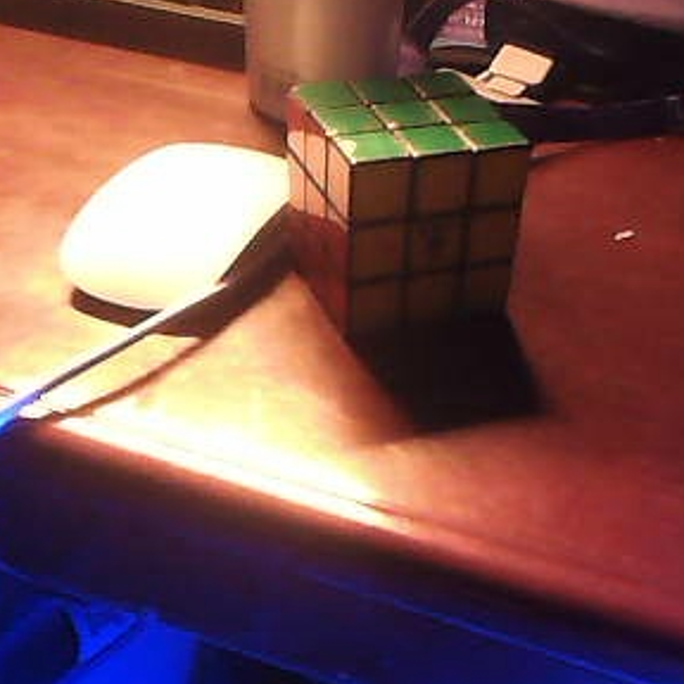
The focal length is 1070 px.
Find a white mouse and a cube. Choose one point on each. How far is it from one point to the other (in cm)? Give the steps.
White mouse: at (153, 243), depth ≈ 35.3 cm
Cube: at (407, 167), depth ≈ 30.7 cm
Offset in the image plane ≈ 8.2 cm
Depth offset = 35.3 - 30.7 = 4.6 cm
Total distance = sqrt(offset in the image plane^2 + depth offset^2) = sqrt(8.2^2 + 4.6^2) = 9.4 cm
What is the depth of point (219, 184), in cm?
37.9
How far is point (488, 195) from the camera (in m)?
0.323
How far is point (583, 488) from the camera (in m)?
0.290
